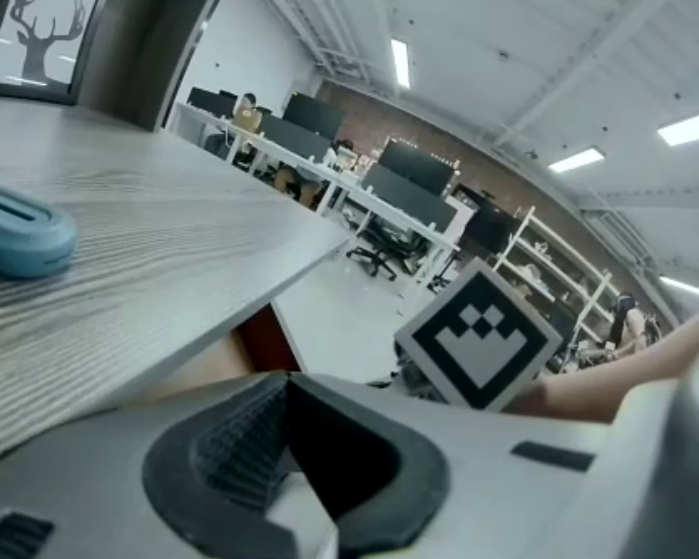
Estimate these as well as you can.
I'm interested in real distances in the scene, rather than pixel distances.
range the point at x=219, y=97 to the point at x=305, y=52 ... 2.55 m.
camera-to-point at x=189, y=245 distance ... 0.10 m.
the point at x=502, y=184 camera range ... 4.31 m.
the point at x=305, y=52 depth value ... 3.52 m.
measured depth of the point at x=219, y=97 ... 2.17 m.
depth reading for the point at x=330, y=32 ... 2.92 m.
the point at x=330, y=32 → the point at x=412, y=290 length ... 4.06 m.
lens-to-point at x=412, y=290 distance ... 3.32 m.
